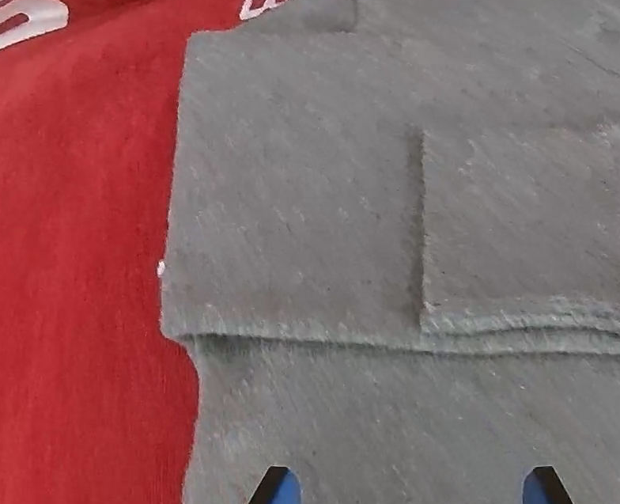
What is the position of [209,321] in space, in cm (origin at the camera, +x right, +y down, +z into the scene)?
(-3.5, 2.3, 16.4)

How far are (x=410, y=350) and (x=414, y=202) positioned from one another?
0.180 ft

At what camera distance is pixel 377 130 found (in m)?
0.19

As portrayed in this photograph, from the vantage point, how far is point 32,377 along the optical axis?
188mm

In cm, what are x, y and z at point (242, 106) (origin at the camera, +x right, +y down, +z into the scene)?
(-3.1, -6.4, 20.6)

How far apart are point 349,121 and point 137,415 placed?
13.9cm

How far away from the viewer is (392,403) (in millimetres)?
149

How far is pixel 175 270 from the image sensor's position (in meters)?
0.18

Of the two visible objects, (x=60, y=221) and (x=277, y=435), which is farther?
(x=60, y=221)

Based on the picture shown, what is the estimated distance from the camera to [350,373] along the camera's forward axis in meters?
0.15

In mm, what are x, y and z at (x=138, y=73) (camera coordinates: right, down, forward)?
(-95, -98, 241)

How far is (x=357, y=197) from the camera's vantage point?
0.18 metres

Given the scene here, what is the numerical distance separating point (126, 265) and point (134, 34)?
0.15m

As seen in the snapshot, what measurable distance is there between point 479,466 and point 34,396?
185 mm

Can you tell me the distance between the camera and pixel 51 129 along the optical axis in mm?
244

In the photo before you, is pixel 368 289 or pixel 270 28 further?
pixel 270 28

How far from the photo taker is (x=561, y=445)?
0.13m

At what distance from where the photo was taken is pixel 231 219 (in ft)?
0.60

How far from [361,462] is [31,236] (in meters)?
0.19

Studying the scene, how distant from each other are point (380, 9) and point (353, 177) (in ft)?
0.32

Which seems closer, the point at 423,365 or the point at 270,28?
the point at 423,365
